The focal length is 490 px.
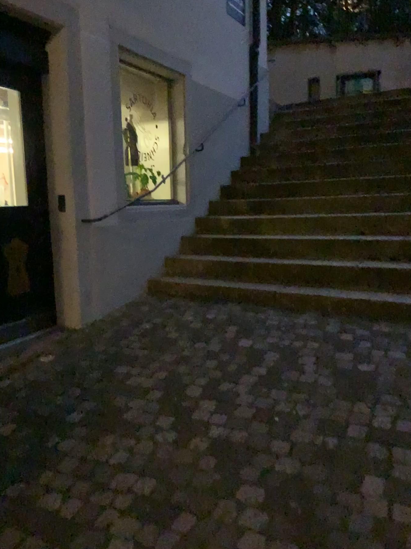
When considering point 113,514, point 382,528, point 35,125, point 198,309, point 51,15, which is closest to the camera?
point 382,528

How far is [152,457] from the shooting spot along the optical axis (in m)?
2.11

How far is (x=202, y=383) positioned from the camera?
2.70m

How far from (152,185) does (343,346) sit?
102 inches

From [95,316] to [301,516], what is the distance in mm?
2456

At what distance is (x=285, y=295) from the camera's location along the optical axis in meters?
3.83

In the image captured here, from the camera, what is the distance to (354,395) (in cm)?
242

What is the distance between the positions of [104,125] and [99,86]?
11.2 inches

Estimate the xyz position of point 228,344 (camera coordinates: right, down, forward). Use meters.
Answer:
(0.15, 0.45, 3.19)

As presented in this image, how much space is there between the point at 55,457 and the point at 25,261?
165cm

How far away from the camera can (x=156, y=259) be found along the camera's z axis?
4.54 meters

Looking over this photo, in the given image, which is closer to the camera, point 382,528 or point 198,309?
point 382,528

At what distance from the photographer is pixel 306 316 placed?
3544 mm

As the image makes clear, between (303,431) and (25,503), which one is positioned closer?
(25,503)

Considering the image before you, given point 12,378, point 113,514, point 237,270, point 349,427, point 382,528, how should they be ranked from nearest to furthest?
point 382,528, point 113,514, point 349,427, point 12,378, point 237,270

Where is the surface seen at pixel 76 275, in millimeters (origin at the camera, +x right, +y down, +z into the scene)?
(-941, 5, 3547)

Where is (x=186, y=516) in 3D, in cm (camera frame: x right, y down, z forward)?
(-7, 87, 176)

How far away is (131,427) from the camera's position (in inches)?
92.4

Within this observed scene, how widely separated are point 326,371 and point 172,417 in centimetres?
89

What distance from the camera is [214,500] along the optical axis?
1825 millimetres

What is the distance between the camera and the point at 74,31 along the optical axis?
3374mm

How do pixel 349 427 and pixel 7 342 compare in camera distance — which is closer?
pixel 349 427

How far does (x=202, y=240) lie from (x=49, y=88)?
6.99ft
